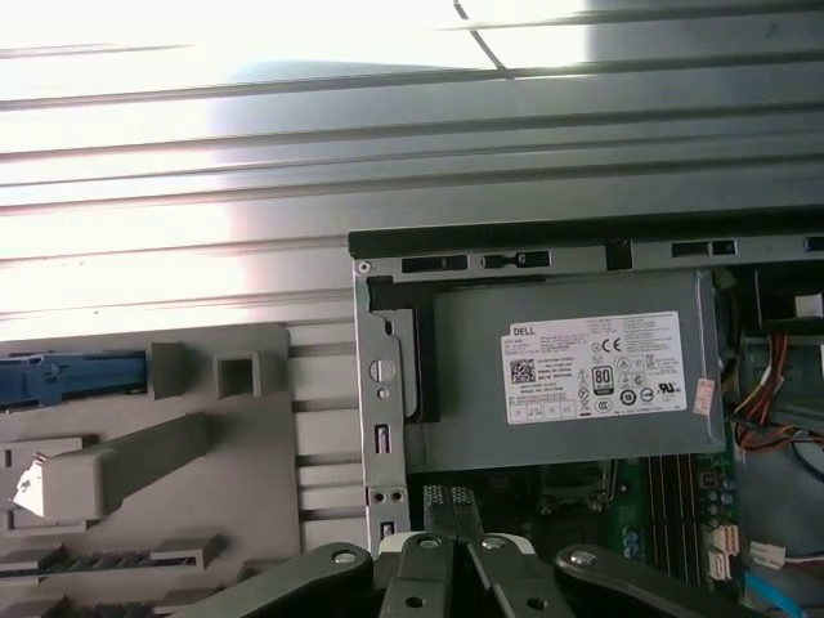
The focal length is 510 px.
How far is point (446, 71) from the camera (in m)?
0.383
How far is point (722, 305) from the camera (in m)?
0.362
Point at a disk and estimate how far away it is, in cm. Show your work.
Location: (71, 376)
Edge pixels: (70, 352), (75, 398)
Apparent span = √((75 - 70)² + (398 - 352)²) = 46 px
True span ≈ 2.4 cm
Depth = focal length × true span / apparent span = 510 × 2.4 / 46 = 26.6 cm
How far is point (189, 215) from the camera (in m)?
0.376
